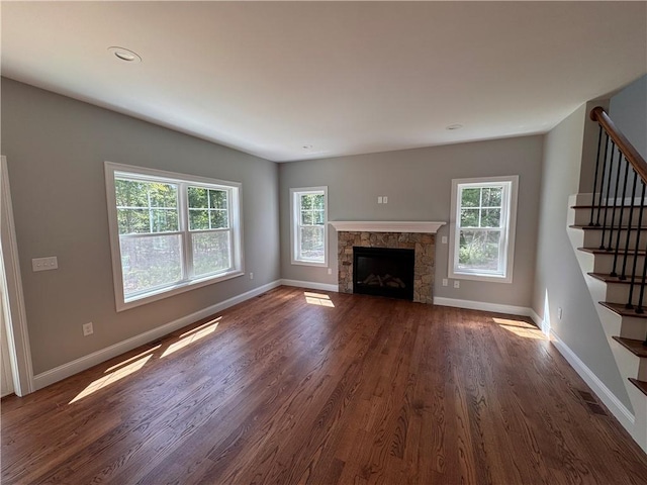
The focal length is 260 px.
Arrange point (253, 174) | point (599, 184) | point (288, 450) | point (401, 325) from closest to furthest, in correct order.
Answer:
1. point (288, 450)
2. point (599, 184)
3. point (401, 325)
4. point (253, 174)

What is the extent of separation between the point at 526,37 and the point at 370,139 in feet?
7.54

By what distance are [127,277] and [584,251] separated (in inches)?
180

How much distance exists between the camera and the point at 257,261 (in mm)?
4969

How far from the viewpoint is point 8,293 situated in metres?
2.12

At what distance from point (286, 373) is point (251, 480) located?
1022 millimetres

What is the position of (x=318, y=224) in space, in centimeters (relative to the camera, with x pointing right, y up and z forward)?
(-9, 36, 530)

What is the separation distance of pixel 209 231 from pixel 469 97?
367 cm

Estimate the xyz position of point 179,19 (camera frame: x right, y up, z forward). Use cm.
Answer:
(-80, 123, 146)

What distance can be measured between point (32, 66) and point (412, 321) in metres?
4.49

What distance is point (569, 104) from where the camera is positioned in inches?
101

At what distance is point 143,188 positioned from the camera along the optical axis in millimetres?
3131

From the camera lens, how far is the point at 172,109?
2.69 meters

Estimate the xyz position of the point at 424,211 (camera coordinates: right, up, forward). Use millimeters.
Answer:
(1676, 514, 4387)

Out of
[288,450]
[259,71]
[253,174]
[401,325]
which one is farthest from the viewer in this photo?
[253,174]

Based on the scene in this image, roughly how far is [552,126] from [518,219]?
1.23m

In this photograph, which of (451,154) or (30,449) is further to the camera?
(451,154)

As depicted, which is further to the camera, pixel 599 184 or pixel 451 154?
pixel 451 154

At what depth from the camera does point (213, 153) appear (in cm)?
392

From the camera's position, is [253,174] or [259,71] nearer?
[259,71]

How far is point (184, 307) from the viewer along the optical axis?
11.8 ft

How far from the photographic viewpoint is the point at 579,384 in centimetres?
233

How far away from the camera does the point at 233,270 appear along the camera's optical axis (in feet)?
14.7
